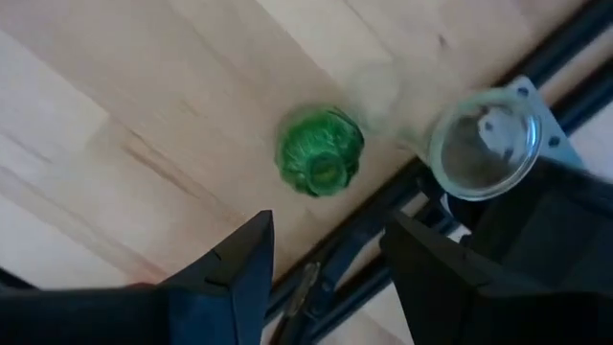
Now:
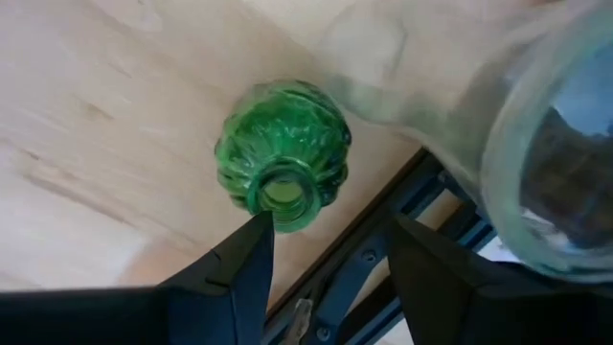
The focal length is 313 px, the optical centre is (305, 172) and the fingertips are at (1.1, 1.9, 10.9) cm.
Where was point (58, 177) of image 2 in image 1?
[146, 151]
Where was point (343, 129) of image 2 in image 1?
[360, 139]
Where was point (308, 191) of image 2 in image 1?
[340, 172]
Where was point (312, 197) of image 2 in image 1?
[342, 175]
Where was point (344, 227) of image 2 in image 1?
[348, 212]
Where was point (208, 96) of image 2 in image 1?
[268, 108]
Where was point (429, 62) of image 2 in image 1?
[415, 104]
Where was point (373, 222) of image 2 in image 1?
[369, 210]
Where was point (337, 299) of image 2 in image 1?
[341, 260]
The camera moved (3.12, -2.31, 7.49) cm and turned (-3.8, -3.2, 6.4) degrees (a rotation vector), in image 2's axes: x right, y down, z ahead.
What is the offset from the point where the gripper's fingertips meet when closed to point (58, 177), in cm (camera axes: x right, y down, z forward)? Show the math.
Same point in image 1: (146, 151)
Lens distortion: small
Without the rotation = (146, 151) rotated by (3.8, 3.2, -6.4) degrees = (164, 147)
Shift in x = 164 - 58 = 106 px
Pixels from centre = 164 - 305 = -141 px
Depth = (focal length × move right - pixels from centre × move ahead) / shift = (313 × 3.12 - (-141) × 7.49) / 106 = (976.56 - (-1056.09)) / 106 = 2032.65 / 106 = 19.2 cm
Right of the camera ≈ -15.4 cm
Down from the camera ≈ 0.3 cm
From the fingertips = (right, down, depth) - fingertips = (-15.4, 0.3, 19.2) - (1.1, 1.9, 10.9) = (-16.5, -1.6, 8.3) cm
Would the fingertips close on that exact spot? no
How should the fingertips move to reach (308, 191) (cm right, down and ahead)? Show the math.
Same point in image 1: (340, 172)
Lens distortion: small
Without the rotation = (340, 172) rotated by (3.8, 3.2, -6.4) degrees = (357, 146)
Shift in x = 357 - 308 = 49 px
Pixels from centre = 357 - 305 = 52 px
Depth = (focal length × move right - pixels from centre × move ahead) / shift = (313 × 3.12 - 52 × 7.49) / 49 = (976.56 - 389.48) / 49 = 587.08 / 49 = 12.0 cm
Right of the camera = (x - centre x) × depth / focal length = (308 - 305) × 12.0 / 313 = 0.1 cm
Down from the camera = (y - centre y) × depth / focal length = (191 - 172) × 12.0 / 313 = 0.7 cm
From the fingertips = (right, down, depth) - fingertips = (0.1, 0.7, 12.0) - (1.1, 1.9, 10.9) = (-1.0, -1.2, 1.1) cm
Would the fingertips close on that exact spot? maybe
